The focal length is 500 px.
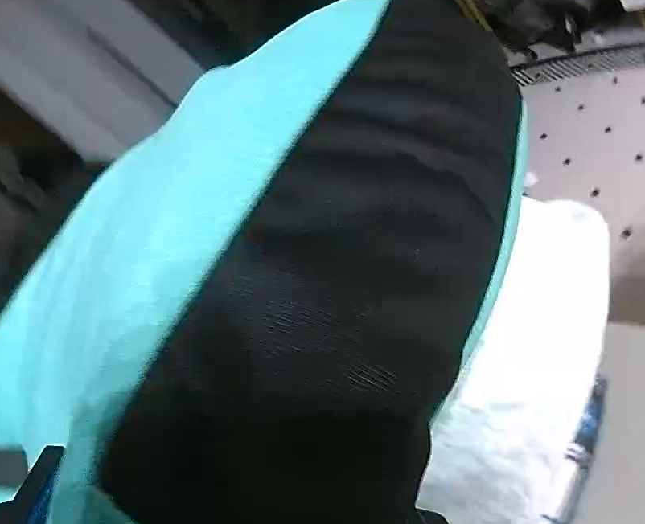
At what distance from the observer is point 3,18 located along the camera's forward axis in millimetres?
1975

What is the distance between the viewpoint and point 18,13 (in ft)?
6.631

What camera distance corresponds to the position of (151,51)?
2.139 metres

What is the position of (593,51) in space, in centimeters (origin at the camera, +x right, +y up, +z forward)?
(83.0, 63.2, 121.3)

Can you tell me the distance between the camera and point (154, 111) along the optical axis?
2471mm

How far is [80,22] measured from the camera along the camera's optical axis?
2.104 m

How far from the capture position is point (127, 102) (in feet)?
7.835

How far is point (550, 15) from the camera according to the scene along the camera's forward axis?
4.035ft

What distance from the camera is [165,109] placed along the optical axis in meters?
2.502

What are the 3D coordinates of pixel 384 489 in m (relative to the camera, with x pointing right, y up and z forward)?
(0.013, -0.040, 0.082)

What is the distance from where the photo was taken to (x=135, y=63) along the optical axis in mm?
2251
